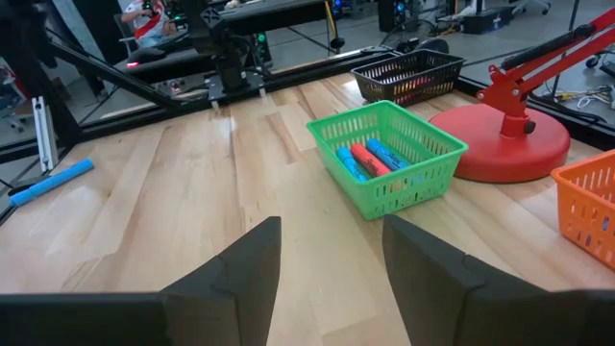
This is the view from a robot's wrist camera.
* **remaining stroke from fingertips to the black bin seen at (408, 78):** 0.405 metres.
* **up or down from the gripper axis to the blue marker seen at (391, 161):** Down.
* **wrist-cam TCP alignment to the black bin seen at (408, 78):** Right by 0.149 metres, up by 0.028 metres.
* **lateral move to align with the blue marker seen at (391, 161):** Right by 0.087 metres.
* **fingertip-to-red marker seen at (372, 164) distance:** 0.256 metres.
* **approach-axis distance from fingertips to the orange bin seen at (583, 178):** 0.129 metres.
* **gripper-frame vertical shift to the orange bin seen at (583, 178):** Down by 0.031 metres.
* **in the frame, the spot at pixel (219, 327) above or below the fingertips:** Below.
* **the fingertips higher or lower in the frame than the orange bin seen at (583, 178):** Lower.
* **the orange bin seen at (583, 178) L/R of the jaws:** Right.
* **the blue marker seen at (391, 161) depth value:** 0.352 metres.
